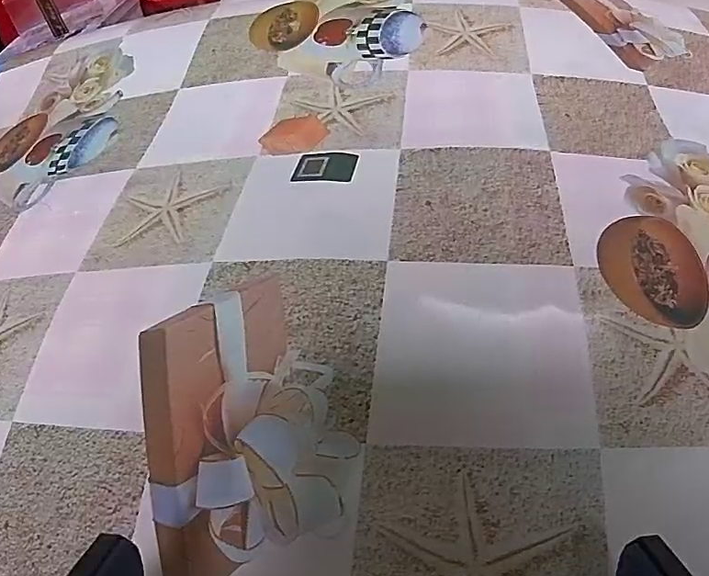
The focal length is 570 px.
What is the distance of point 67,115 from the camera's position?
0.999 ft

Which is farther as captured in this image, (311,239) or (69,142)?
(69,142)

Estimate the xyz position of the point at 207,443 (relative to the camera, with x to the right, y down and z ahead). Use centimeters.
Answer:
(-4.2, 4.3, 15.1)

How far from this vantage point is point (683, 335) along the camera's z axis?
0.153 metres

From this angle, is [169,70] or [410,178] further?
[169,70]

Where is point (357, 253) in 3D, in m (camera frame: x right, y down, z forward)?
(0.001, -0.012, 0.191)

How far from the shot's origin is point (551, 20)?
0.285 metres

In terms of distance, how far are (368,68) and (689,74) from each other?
17.3cm

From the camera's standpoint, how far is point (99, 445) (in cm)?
15.6

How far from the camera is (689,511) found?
118 mm

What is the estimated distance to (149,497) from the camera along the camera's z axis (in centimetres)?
14.2

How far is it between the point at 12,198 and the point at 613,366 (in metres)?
0.286

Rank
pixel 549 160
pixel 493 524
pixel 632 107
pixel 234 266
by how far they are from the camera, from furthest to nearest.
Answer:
pixel 632 107
pixel 549 160
pixel 234 266
pixel 493 524

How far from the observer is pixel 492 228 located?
0.631 feet

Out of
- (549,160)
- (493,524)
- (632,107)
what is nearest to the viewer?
(493,524)

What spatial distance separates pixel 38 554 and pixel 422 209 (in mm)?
171

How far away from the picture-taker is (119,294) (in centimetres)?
19.5

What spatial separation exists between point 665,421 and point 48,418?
0.624 ft

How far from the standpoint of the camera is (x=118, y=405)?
0.164m

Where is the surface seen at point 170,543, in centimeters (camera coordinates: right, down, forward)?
(-5.0, 6.6, 13.3)

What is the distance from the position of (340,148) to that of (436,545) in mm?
166

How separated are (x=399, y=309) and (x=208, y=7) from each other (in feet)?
0.910

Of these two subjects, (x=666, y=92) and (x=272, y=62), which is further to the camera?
(x=272, y=62)
